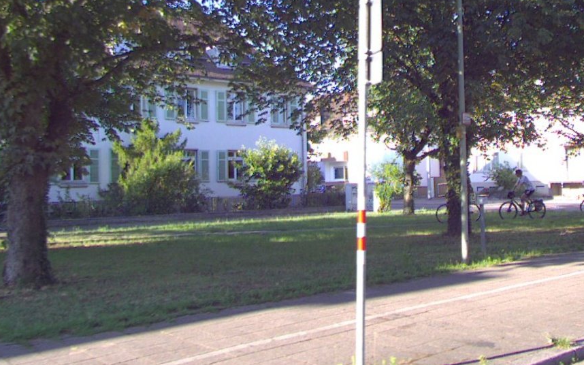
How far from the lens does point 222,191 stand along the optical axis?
128 ft

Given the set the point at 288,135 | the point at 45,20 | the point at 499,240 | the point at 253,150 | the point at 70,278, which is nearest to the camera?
the point at 45,20

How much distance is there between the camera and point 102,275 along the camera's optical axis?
442 inches

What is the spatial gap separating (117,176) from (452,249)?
2485 cm

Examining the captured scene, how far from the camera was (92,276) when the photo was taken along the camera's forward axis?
446 inches

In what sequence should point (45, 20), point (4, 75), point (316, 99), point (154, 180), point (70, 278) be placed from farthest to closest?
point (154, 180) > point (316, 99) > point (70, 278) > point (4, 75) > point (45, 20)

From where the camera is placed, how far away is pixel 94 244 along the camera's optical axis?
18.8m

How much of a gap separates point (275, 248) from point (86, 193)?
68.5ft

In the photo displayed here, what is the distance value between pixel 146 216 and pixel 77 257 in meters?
17.2

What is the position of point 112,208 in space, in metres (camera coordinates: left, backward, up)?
(9.12, -34.81, -1.28)

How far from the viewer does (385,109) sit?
2259cm

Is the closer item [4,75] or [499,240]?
[4,75]

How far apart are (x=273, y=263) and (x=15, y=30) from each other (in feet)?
18.5

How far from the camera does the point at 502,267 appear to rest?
10.8 metres

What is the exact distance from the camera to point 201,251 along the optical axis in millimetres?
15708

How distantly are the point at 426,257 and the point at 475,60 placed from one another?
5586 mm

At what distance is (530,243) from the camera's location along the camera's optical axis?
1409cm

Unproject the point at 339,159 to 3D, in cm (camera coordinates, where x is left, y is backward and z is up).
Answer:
(-527, -7409, 248)

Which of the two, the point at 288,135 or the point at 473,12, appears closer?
the point at 473,12

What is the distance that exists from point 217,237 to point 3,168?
1077cm

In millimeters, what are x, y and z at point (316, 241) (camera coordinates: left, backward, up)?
(-619, -17003, -1418)

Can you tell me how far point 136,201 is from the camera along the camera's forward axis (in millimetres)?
32647

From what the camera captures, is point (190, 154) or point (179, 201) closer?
point (179, 201)
